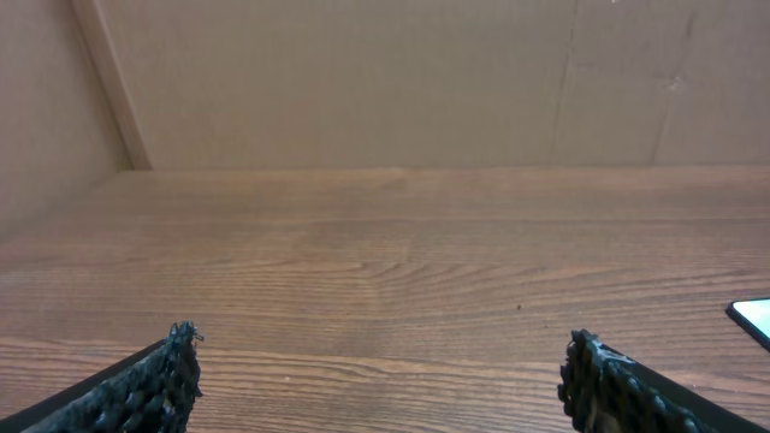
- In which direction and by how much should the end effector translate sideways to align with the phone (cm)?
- right by 29.0 centimeters
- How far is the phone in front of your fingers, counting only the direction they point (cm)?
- 17.5 centimeters
